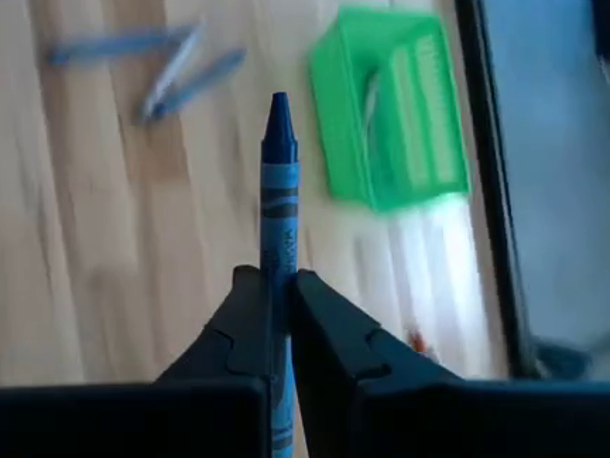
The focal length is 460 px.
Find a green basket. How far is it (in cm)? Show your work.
Pixel: (394, 147)
Edge pixels: (318, 117), (455, 95)
Span in pixels = sqrt((455 - 318)**2 + (117 - 95)**2) = 139 px
Physical span ~ 11.7 cm
Depth = focal length * physical span / span in pixels = 460 * 11.7 / 139 = 38.7 cm
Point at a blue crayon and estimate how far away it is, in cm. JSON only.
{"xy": [281, 170], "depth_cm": 9.4}
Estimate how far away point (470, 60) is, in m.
0.468
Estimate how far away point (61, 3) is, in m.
0.284
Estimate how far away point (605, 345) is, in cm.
227.2
